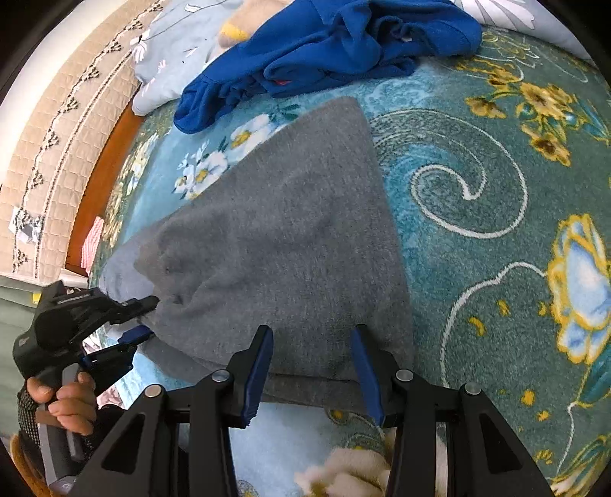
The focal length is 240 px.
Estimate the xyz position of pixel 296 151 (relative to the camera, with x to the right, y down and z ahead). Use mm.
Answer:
(-9, -83, 151)

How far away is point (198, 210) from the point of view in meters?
0.189

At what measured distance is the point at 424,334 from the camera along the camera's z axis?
0.375 feet

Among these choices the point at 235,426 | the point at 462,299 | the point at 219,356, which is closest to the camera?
the point at 235,426

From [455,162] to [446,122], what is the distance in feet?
0.124

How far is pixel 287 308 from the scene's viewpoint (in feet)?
0.481

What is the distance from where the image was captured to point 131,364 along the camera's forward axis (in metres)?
0.195

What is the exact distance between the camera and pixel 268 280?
0.510 feet

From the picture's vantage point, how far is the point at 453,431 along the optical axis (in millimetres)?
55

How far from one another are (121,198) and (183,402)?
78.5cm

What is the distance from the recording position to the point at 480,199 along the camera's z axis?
10.8 cm

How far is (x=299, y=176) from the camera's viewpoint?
0.147 meters

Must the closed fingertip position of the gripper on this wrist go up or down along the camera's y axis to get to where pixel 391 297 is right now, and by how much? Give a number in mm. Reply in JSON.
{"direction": "up", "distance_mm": 21}

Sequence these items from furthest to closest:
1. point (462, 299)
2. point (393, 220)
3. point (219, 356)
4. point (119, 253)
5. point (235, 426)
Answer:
point (119, 253)
point (219, 356)
point (393, 220)
point (462, 299)
point (235, 426)

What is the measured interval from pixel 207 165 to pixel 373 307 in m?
0.275

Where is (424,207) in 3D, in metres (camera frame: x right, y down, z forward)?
(0.069, -0.037, 0.126)

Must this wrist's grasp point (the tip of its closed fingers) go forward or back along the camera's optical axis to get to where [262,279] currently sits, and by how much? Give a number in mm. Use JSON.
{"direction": "forward", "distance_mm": 28}

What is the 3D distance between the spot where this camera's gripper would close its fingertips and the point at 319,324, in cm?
0.9

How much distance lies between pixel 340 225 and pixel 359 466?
156mm

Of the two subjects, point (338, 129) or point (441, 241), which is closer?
point (441, 241)

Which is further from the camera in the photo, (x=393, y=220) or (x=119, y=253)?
(x=119, y=253)

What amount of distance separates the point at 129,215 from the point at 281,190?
521mm

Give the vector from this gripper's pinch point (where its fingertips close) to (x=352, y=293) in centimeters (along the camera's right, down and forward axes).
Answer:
(2.3, -2.3, 0.1)

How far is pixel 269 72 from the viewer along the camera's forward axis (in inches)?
7.05

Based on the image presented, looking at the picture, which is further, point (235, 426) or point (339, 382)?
point (339, 382)

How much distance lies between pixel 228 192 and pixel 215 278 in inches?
2.79

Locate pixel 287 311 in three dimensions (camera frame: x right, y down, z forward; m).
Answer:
(-0.014, 0.026, 0.146)
